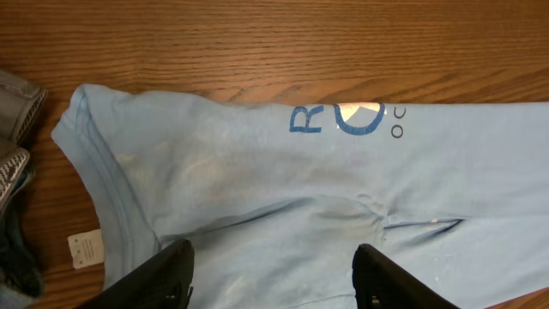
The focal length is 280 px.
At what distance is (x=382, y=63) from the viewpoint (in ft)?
0.913

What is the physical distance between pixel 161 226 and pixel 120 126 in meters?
0.084

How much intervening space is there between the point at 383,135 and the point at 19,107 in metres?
0.282

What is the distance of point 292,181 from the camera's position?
25.7 centimetres

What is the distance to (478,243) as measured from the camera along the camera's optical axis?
1.048 feet

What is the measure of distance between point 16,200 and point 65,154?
1.83 inches

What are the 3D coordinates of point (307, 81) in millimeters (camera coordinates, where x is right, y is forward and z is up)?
(30, 259, 68)

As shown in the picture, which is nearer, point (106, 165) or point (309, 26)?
point (106, 165)

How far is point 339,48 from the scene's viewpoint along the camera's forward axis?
266 mm

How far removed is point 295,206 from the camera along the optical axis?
25.8 cm

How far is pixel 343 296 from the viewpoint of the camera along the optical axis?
274 millimetres

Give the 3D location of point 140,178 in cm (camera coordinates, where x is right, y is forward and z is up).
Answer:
(-10.6, 21.8, -1.8)

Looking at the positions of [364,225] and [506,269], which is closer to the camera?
[364,225]

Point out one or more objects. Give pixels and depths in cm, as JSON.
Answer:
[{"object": "small white tag", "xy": [84, 249], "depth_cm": 21.6}]

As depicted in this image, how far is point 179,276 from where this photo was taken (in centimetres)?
8.3

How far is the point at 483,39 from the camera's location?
0.311m

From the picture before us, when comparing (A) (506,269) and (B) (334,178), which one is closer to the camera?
(B) (334,178)

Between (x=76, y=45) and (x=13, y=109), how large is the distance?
0.265 feet
